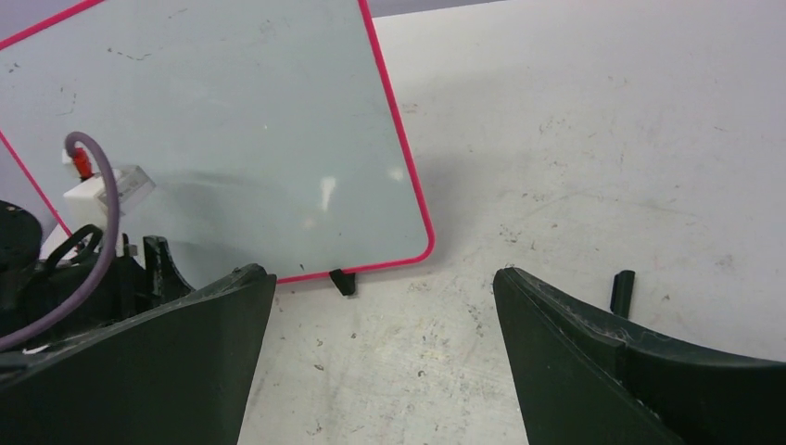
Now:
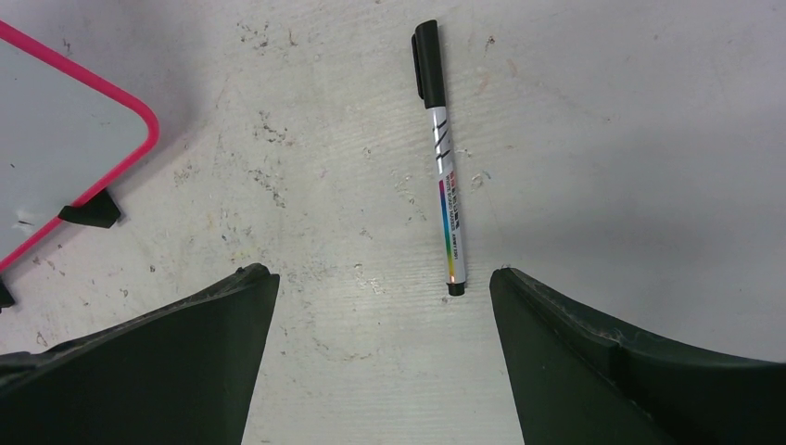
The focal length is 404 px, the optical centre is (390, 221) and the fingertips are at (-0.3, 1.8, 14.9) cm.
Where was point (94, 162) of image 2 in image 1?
[379, 253]
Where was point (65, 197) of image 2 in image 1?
[342, 263]
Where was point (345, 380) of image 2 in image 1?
out of view
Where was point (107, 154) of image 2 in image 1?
[392, 252]
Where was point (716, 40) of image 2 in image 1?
out of view
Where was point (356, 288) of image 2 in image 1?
[513, 417]
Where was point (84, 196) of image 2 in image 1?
[351, 269]
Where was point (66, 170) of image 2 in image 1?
[363, 249]
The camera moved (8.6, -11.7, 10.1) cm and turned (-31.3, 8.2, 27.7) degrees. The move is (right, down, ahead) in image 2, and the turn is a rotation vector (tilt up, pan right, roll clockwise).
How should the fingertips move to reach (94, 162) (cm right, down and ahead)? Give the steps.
In image 1: (379, 253)
Lens distortion: small
With the camera's turn undone = (379, 253) rotated by (31.3, -8.2, -27.7) degrees = (277, 43)
Parallax in x = 277 - 94 = 183 px
Pixels from centre = 277 - 390 = -113 px
Depth = (focal length · move right - pixels from centre · move ahead) / parallax = (404 · 8.6 - (-113) · 10.1) / 183 = (3474.4 - (-1141.3)) / 183 = 4615.7 / 183 = 25.2 cm
Right of the camera ≈ -18.8 cm
Down from the camera ≈ -3.8 cm
From the fingertips = (right, down, depth) - fingertips = (-18.8, -3.8, 25.2) - (-0.3, 1.8, 14.9) = (-18.5, -5.6, 10.3) cm
Between the fingers? no
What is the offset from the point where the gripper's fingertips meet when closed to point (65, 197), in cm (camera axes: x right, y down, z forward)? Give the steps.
In image 1: (342, 263)
Lens distortion: small
With the camera's turn undone = (342, 263) rotated by (31.3, -8.2, -27.7) degrees = (247, 73)
Parallax in x = 247 - 65 = 182 px
Pixels from centre = 247 - 390 = -143 px
Depth = (focal length · move right - pixels from centre · move ahead) / parallax = (404 · 8.6 - (-143) · 10.1) / 182 = (3474.4 - (-1444.3)) / 182 = 4918.7 / 182 = 27.0 cm
Right of the camera ≈ -22.1 cm
Down from the camera ≈ -1.7 cm
From the fingertips = (right, down, depth) - fingertips = (-22.1, -1.7, 27.0) - (-0.3, 1.8, 14.9) = (-21.8, -3.5, 12.1) cm
Between the fingers? no
